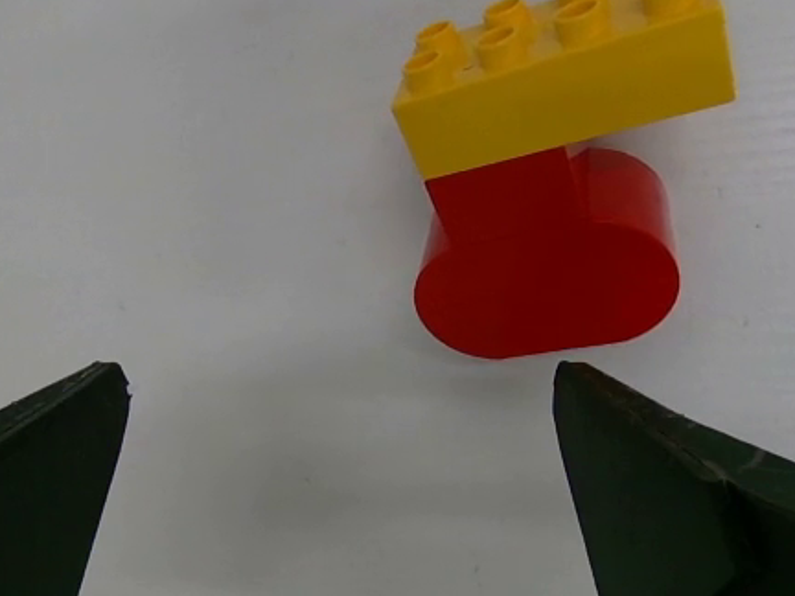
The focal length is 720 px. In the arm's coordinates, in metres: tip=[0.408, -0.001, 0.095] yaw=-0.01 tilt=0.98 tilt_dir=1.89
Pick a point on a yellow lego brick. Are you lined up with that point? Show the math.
Yellow lego brick: at (628, 50)
Spot straight below the gripper: (454, 355)
Gap right in the image ≈ 0.058 m
Gap up in the image ≈ 0.062 m
Image right, in the arm's axes = (cos(yaw), sin(yaw)) = (cos(-0.01), sin(-0.01)) = (1.000, -0.010)
Image up, in the arm's axes = (-sin(yaw), cos(yaw)) = (0.010, 1.000)
Move = gap right · image right + gap up · image up = 0.058 · (1.000, -0.010) + 0.062 · (0.010, 1.000) = (0.059, 0.061) m
Target = tip + move = (0.408, -0.001) + (0.059, 0.061) = (0.467, 0.060) m
Length of the move = √(0.059² + 0.061²) = 0.085 m
Lined up (within 0.02 m)? 0.085 ≥ 0.02, so no
